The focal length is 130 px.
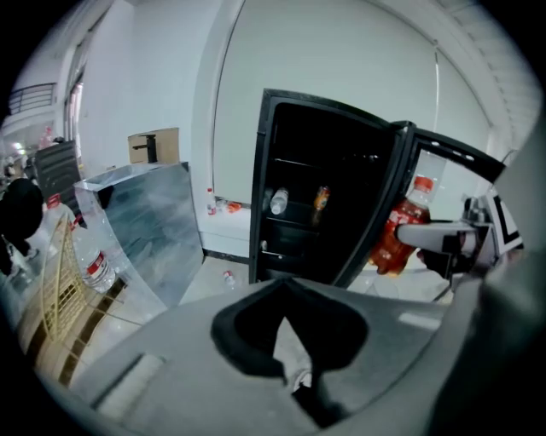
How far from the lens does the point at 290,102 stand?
0.809 feet

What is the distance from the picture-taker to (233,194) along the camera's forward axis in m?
1.024

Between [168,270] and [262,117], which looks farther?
[168,270]

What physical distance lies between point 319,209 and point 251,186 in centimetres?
58.1

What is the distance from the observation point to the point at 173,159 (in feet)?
2.154

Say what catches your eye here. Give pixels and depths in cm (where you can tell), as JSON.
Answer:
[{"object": "orange can", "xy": [319, 197], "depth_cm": 60.8}, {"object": "clear bottle", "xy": [278, 201]}]

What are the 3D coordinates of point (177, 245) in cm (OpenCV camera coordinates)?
(-66.5, 21.0, 70.1)

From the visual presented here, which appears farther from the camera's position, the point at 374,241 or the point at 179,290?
the point at 179,290

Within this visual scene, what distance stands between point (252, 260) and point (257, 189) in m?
0.297

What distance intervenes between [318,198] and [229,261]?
948mm

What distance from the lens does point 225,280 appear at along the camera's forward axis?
89.0cm

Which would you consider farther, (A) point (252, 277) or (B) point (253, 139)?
(B) point (253, 139)

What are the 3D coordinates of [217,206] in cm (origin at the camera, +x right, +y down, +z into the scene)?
(-54.0, -6.5, 106.5)

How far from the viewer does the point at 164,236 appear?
585 millimetres

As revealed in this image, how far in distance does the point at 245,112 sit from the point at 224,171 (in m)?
0.455

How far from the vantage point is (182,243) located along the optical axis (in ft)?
2.460

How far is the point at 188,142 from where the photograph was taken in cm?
62.4

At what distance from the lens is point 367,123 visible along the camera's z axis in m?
0.243
